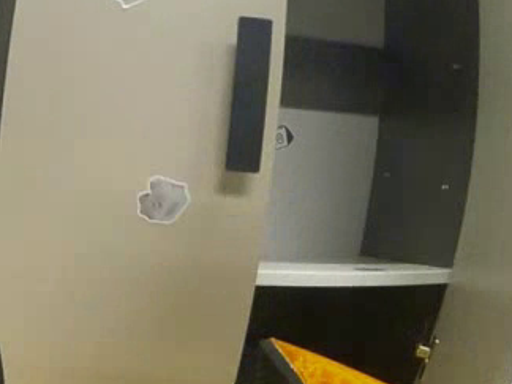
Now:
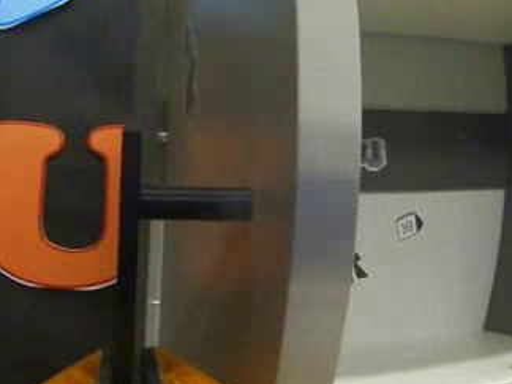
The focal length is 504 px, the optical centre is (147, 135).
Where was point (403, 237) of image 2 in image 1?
[277, 148]
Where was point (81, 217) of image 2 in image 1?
out of view
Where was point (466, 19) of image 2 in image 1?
out of view
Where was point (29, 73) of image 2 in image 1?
out of view
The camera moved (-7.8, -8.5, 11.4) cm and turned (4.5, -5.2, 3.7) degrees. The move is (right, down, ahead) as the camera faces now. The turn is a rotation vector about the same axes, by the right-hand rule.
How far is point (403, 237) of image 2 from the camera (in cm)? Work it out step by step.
Match in image 1: (277, 148)
Lens distortion: too large to triangulate
Depth ≈ 55.8 cm
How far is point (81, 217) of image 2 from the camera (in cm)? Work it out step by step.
Match in image 1: out of view, so can't triangulate
Depth ≈ 69.3 cm
